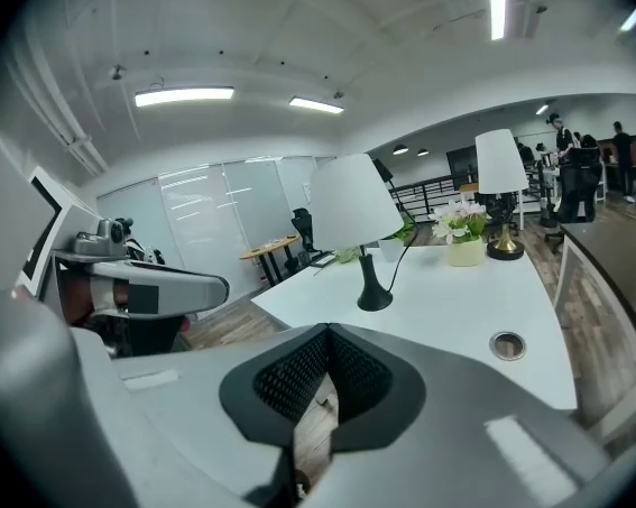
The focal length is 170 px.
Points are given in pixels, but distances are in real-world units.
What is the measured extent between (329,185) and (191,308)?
28.2 cm

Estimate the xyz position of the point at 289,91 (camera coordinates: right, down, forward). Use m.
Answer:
(-0.623, -3.158, 2.484)

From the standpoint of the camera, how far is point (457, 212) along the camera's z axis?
39.1cm

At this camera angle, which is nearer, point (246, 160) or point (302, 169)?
point (246, 160)

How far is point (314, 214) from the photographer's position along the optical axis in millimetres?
348

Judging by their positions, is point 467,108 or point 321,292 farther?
point 467,108

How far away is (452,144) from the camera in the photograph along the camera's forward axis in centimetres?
280.4

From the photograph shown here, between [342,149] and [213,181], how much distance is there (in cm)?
334.4

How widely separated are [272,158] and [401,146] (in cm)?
322.3

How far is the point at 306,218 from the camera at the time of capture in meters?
2.871

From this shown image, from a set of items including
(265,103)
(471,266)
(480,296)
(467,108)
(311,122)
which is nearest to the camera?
(480,296)

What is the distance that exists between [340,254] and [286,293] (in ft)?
0.983

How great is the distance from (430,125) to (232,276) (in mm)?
4697

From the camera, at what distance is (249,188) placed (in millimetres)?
2965

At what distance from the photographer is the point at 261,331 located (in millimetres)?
1766

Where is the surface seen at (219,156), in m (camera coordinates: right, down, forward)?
(-1.818, -1.720, 2.576)

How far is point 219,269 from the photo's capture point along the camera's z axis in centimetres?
262.3

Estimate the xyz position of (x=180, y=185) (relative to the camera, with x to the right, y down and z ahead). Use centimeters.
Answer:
(-223.8, -104.7, 220.9)

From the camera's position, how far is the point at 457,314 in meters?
0.278

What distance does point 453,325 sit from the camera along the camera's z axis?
25.9 cm

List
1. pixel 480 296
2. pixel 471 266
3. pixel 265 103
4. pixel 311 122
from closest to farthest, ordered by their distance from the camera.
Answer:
pixel 480 296
pixel 471 266
pixel 265 103
pixel 311 122

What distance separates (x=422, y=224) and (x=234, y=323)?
162.50 inches
